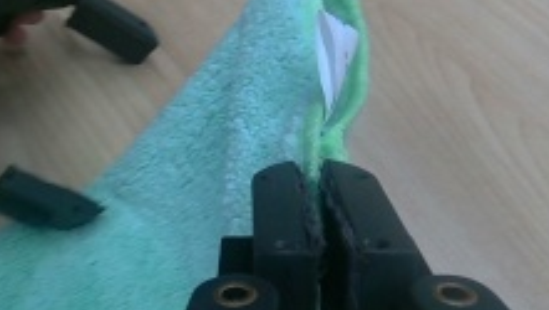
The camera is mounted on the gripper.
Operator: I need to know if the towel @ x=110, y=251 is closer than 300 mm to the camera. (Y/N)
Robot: Y
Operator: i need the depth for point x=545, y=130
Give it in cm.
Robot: 23.6 cm
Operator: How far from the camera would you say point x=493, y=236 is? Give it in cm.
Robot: 21.2 cm
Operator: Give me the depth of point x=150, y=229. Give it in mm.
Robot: 214 mm
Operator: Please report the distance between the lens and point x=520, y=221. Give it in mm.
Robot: 214 mm
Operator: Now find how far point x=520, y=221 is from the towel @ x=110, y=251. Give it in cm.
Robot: 16.3 cm
